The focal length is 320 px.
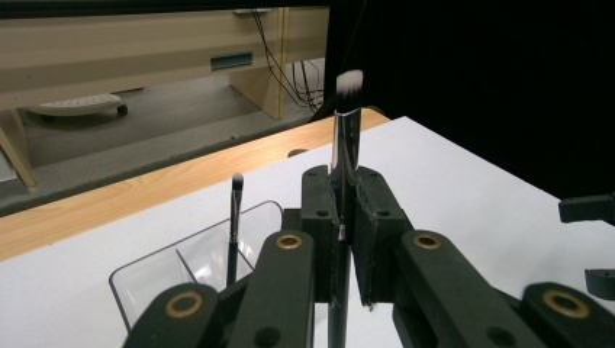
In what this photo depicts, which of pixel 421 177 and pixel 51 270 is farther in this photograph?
pixel 421 177

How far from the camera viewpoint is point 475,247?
1.249 feet

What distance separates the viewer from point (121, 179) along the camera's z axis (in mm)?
1318

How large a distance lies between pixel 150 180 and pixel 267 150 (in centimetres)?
18.7

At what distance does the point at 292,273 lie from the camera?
0.203 ft

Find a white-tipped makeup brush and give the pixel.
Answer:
[347,123]

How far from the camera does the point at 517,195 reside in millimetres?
472

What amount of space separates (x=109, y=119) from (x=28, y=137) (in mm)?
346

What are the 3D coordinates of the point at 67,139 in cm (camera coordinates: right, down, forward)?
(-114.7, -16.1, 148.6)

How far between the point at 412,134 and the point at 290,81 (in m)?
1.310

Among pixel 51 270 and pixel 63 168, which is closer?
pixel 51 270

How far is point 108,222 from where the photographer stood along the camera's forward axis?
15.04 inches

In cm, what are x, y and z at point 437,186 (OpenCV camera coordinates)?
(19.4, 1.9, 47.1)

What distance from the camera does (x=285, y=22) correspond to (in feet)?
5.076

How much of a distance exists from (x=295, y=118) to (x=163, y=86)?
2.979 ft

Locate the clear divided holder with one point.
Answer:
[145,279]

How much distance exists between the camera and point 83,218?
1.259ft

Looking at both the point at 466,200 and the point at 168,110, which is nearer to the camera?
the point at 466,200

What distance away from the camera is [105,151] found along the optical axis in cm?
145.0
